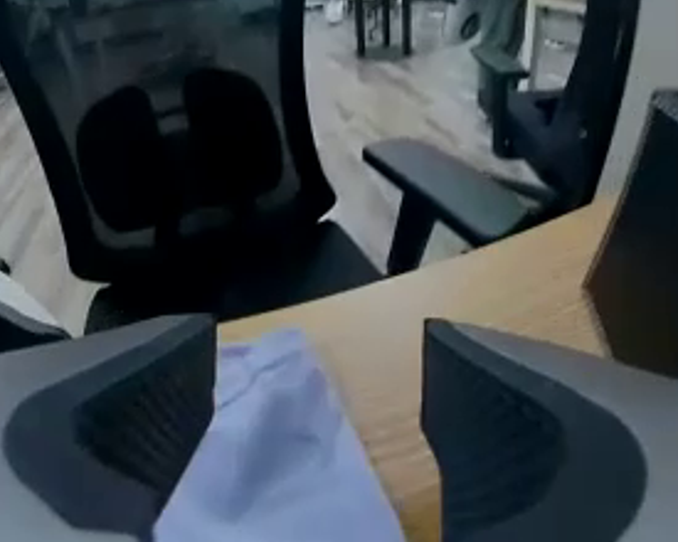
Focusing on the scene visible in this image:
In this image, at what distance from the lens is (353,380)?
17.9 cm

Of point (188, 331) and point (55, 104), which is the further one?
point (55, 104)

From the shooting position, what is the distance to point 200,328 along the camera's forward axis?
0.301 ft

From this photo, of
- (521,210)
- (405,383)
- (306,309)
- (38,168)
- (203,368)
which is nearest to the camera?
(203,368)

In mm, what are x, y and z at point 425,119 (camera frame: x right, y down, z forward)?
(488, -806, 1900)

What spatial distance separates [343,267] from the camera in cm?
63.2

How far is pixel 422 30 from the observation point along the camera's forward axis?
3268 millimetres

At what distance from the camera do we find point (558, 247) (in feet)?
0.724

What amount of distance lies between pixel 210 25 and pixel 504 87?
0.742 metres

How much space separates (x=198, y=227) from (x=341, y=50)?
2.962 metres

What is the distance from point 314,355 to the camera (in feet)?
0.613

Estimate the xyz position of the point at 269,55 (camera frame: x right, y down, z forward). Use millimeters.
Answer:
(-111, -336, 514)

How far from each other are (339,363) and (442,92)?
93.77 inches

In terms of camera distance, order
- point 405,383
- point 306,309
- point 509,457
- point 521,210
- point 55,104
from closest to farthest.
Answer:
1. point 509,457
2. point 405,383
3. point 306,309
4. point 521,210
5. point 55,104

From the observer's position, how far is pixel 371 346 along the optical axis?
19.0 cm

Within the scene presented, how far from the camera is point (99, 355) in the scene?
0.214 feet

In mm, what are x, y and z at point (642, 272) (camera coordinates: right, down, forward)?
(121, 9, 132)

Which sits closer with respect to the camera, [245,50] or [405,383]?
[405,383]

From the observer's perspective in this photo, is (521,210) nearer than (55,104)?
Yes

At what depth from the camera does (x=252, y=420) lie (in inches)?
6.55

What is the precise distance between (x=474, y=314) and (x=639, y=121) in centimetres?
20.9

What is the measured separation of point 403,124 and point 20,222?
2.004 metres

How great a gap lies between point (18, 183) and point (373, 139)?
2.017 meters
